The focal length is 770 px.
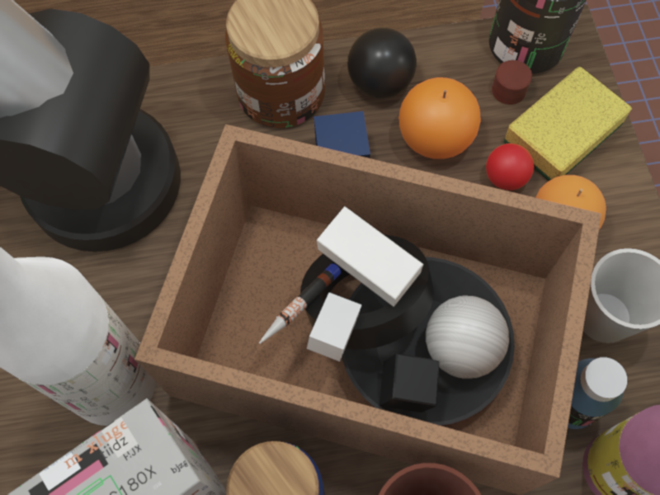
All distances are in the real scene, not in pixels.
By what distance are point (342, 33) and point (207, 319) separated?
696 mm

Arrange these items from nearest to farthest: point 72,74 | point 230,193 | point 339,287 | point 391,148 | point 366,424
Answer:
point 366,424
point 72,74
point 230,193
point 339,287
point 391,148

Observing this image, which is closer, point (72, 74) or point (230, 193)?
point (72, 74)

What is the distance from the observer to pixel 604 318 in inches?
24.03

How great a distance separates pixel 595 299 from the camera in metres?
0.606

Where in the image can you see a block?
[333,327]

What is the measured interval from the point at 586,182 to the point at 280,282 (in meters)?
0.281

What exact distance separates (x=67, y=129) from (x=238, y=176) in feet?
0.482

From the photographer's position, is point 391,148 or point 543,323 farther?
point 391,148

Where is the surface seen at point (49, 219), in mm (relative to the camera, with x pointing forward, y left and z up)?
(684, 248, 25)

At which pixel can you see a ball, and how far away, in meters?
(467, 337), 0.599 meters

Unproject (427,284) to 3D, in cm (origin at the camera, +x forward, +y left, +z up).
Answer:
(61.2, -7.7, -2.9)

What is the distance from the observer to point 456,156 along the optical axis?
74.3 centimetres

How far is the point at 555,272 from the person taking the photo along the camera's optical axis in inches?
25.43

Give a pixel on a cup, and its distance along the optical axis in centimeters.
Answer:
(623, 295), 67.3 centimeters

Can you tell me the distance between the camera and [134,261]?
2.313 ft

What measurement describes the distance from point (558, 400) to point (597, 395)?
5.0 centimetres

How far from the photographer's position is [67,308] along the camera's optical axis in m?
0.471

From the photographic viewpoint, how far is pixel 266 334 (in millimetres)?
597

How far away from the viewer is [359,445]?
2.031 ft
